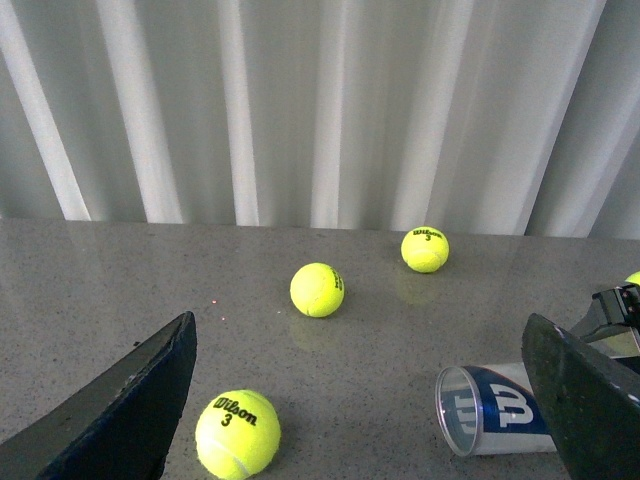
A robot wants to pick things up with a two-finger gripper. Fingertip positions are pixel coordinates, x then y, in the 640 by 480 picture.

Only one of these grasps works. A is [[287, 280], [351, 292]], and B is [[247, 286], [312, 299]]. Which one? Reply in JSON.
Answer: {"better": "A", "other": "finger_hits_object"}

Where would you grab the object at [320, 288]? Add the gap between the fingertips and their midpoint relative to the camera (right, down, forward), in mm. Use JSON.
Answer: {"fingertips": [[285, 287], [348, 295]], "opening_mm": 80, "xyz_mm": [-3, 57, 499]}

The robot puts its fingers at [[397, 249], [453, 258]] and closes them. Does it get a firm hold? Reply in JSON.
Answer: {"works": true}

